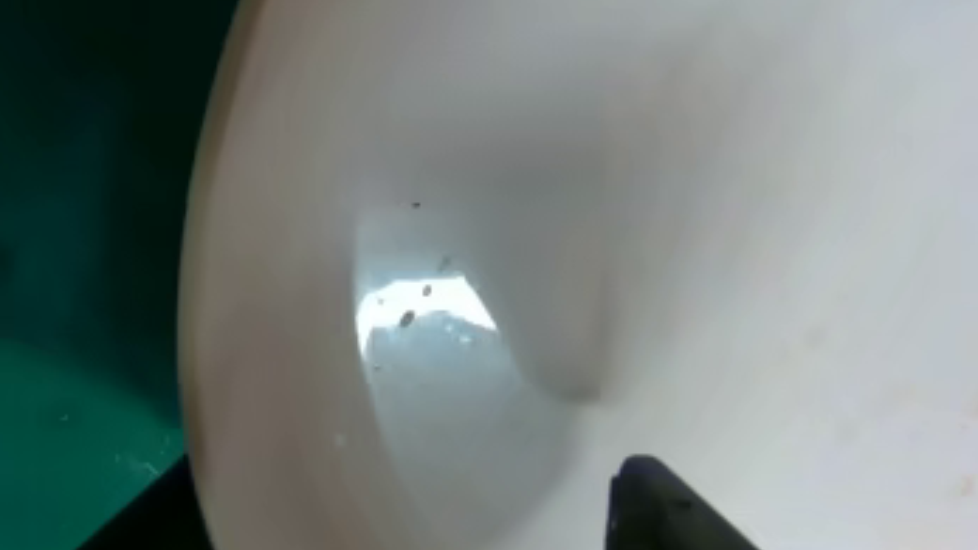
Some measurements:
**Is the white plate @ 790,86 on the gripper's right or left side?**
For the white plate @ 790,86, it's right.

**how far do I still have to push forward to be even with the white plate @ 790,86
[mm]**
17 mm forward.

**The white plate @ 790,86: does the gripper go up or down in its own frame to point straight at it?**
It's up.

